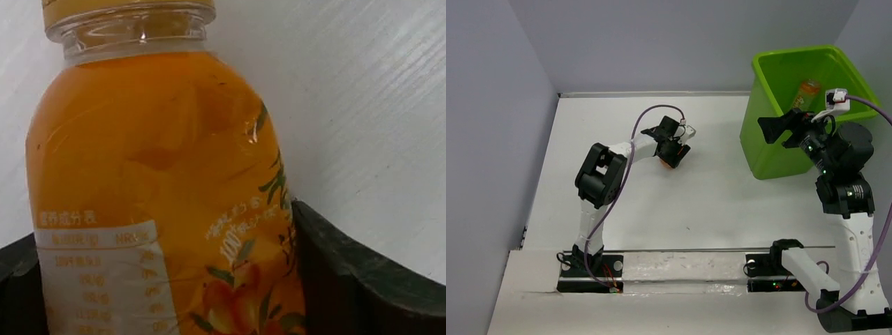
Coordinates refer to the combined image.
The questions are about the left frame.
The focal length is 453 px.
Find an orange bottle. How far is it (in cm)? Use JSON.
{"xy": [151, 184], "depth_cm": 8.1}
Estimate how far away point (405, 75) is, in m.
0.131
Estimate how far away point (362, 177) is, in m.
0.142
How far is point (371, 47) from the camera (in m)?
0.129
